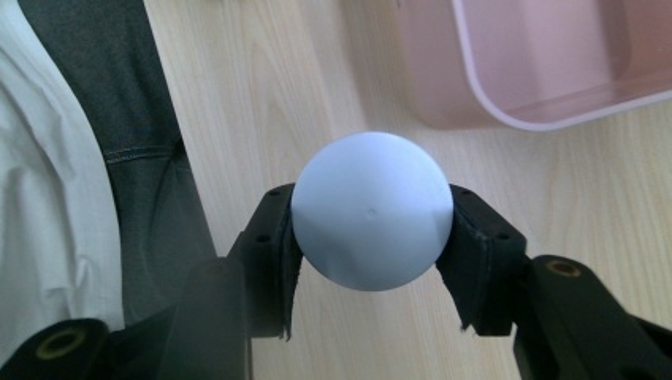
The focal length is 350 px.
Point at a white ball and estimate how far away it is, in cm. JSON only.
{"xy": [371, 197], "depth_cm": 8.3}
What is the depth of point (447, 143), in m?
0.244
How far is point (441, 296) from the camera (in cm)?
26.1
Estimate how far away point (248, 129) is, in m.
0.250
